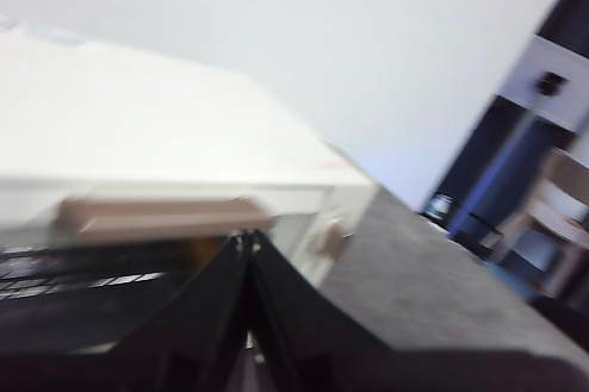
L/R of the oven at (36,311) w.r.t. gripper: Left
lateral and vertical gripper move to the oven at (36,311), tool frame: 0.162 m to the left, 0.199 m down
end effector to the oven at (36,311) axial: 0.239 m
